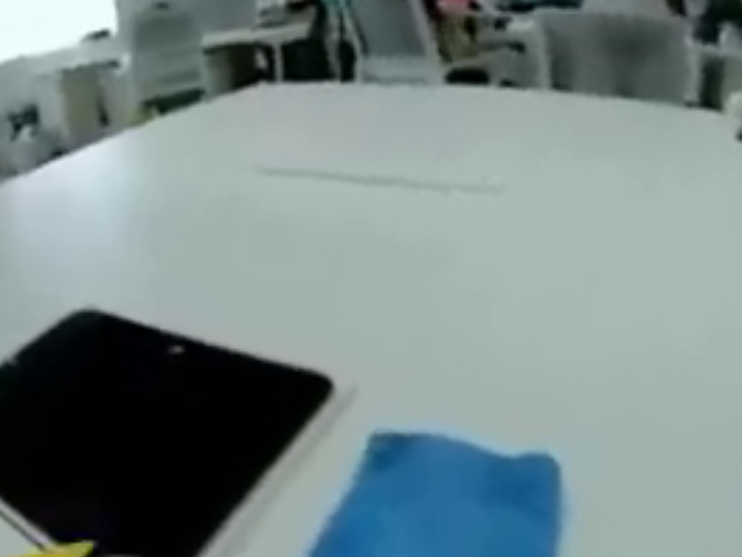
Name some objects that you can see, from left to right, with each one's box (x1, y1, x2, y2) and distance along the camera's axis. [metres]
- white office chair: [126, 3, 211, 118]; 3.445 m
- white office chair: [534, 8, 697, 104]; 1.657 m

